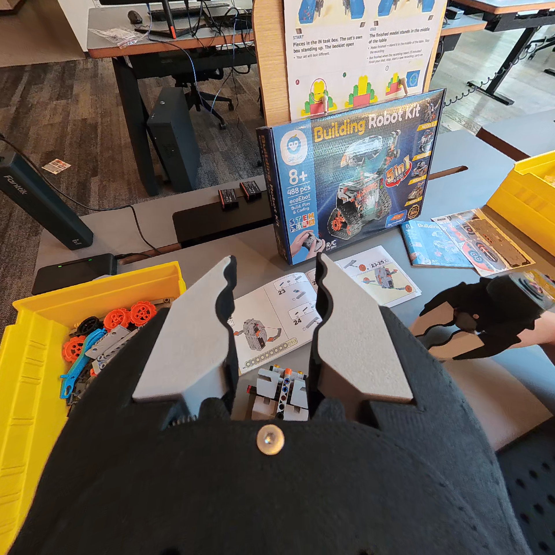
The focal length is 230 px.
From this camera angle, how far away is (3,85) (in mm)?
2554

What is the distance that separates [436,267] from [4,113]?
3757 millimetres

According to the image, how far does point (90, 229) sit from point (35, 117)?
288.1 centimetres

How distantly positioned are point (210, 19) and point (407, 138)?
1.452 metres

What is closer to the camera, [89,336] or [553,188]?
[89,336]

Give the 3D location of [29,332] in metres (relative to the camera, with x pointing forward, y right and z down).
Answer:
(0.310, -0.330, 0.073)

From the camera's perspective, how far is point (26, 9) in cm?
395.7

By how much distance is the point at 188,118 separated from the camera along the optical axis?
1.617 metres

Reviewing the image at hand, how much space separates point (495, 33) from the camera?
3629mm

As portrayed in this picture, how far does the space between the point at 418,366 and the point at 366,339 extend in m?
0.016

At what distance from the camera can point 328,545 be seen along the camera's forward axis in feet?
0.123

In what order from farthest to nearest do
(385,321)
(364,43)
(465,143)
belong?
(465,143) → (364,43) → (385,321)

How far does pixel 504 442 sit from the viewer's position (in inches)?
12.43

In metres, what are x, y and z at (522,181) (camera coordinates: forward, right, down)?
(0.485, 0.509, -0.199)

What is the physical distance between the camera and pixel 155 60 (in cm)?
114.2

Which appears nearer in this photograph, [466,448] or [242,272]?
[466,448]

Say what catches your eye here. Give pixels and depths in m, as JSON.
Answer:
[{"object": "grey table", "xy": [261, 255], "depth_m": 0.481}, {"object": "grey block model", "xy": [280, 393], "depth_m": 0.235}, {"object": "blue kit box", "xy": [351, 180], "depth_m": 0.397}, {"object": "yellow bin", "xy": [90, 288], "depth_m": 0.327}]

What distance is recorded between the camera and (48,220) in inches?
16.31
